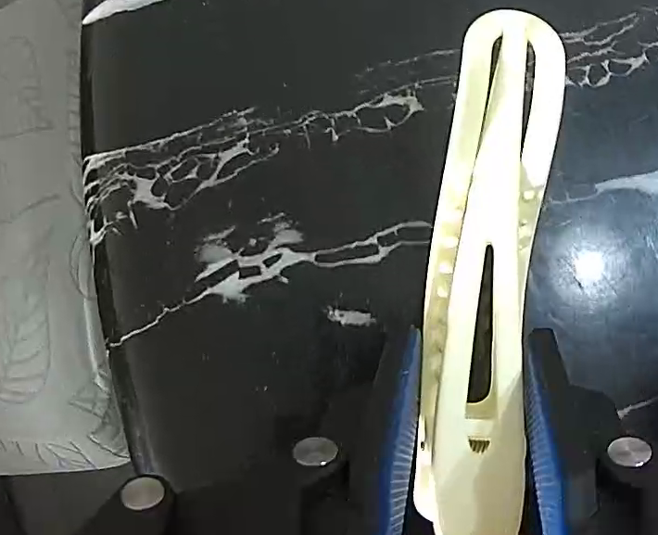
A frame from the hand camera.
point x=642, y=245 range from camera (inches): 5
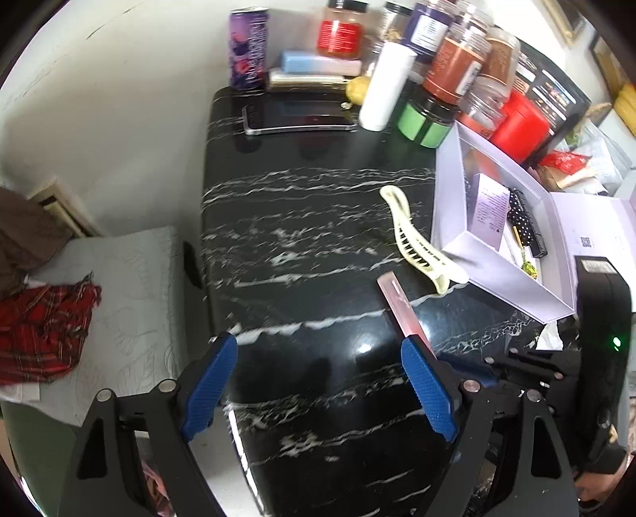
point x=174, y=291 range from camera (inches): 18
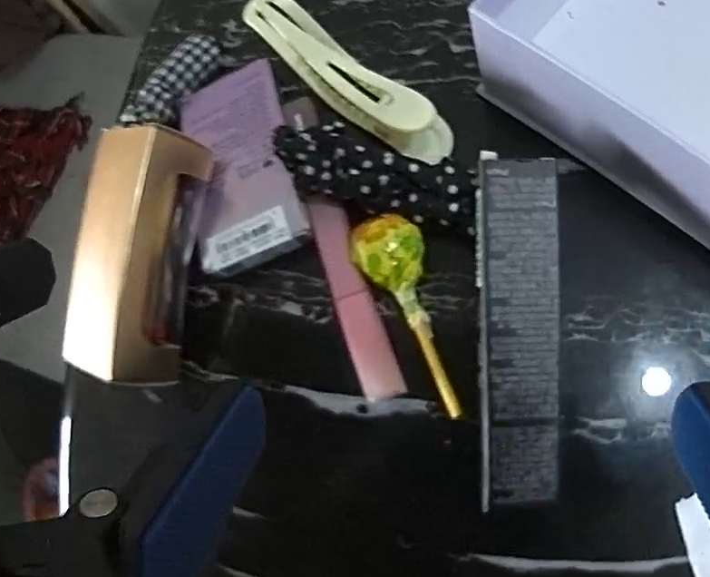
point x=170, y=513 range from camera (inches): 3
